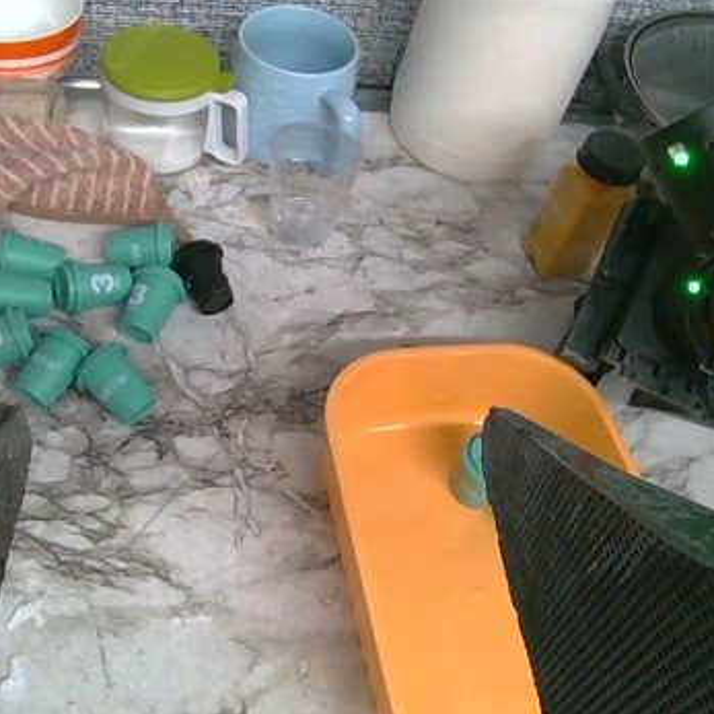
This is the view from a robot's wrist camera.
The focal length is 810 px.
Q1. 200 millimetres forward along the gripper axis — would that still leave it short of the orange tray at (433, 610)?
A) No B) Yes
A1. A

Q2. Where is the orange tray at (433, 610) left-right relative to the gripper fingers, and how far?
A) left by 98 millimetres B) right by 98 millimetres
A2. B

